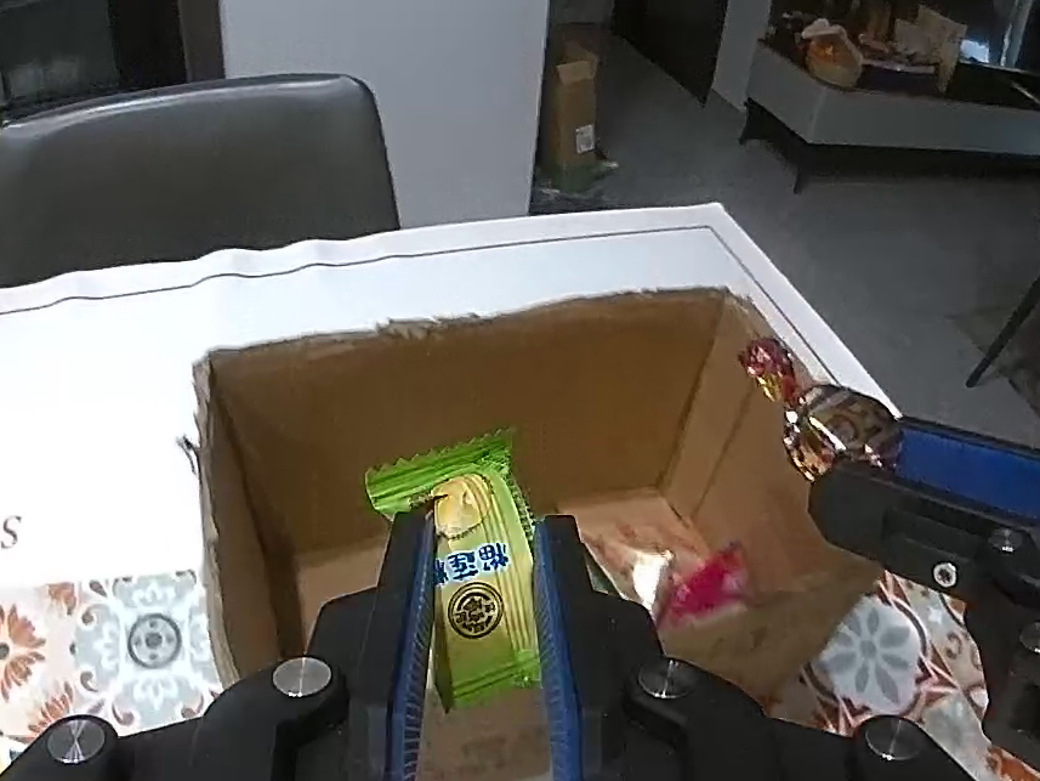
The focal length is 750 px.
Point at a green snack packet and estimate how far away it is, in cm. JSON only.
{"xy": [488, 633], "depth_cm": 12.3}
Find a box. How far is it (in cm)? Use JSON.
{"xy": [629, 407], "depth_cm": 35.6}
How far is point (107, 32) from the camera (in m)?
1.169
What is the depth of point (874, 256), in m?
1.992
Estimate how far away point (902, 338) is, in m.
1.710
